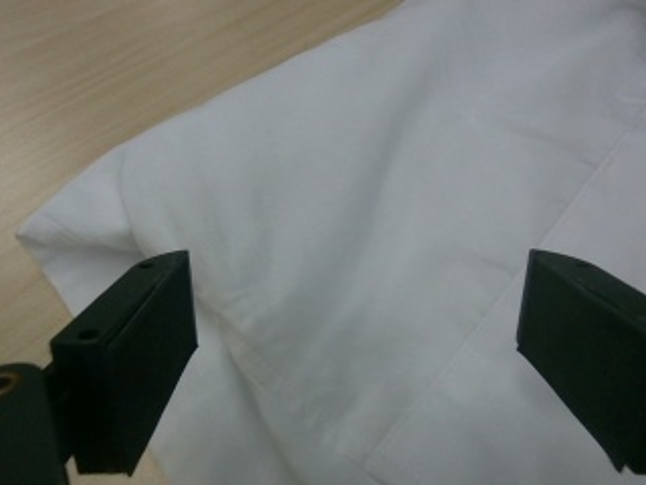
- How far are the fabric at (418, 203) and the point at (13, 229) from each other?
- Roughly 16.0 centimeters
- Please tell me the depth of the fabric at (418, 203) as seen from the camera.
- Roughly 17.5 centimeters
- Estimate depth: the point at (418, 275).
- Roughly 15.9 centimeters
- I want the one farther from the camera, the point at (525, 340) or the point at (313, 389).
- The point at (313, 389)
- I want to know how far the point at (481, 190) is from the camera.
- Roughly 17.9 centimeters
